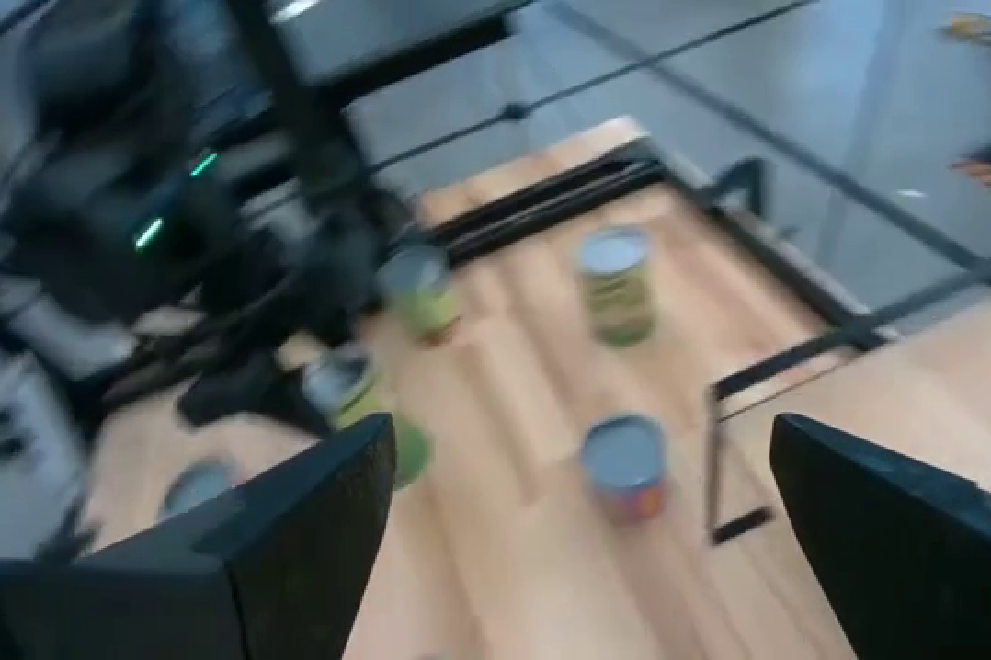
To bring the tool in line with the blue-grey lid at (624,460), nudge it right.
Looking down the gripper's axis, the fingertips are behind the blue-grey lid at (624,460) by 287 mm.
For the arm to point straight at the blue-grey lid at (624,460), its up/down shift in the gripper's own frame is 189 mm down.
